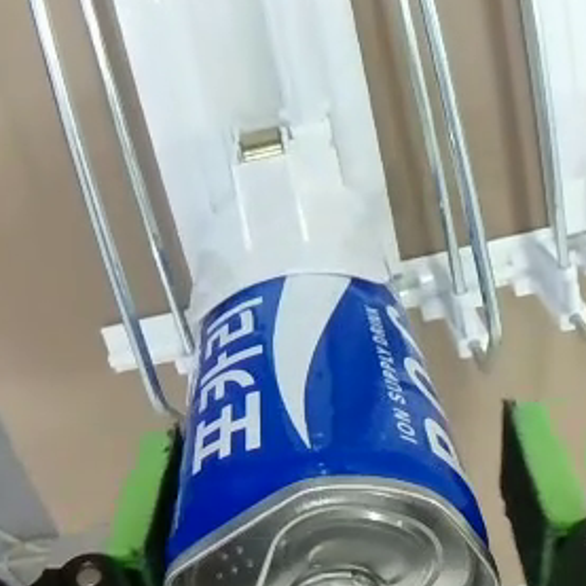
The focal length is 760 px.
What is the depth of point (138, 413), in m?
0.256
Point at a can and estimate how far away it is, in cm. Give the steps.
Location: (309, 419)
Opposite edges: (166, 541), (449, 434)
Span in the image = √((449 − 166)² + (541 − 434)²) = 303 px
Actual span ≈ 4.7 cm
Distance from the camera = focal length × actual span ÷ span in the image = 760 × 4.7 ÷ 303 = 11.8 cm
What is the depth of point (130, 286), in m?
0.237
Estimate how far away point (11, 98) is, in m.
0.213
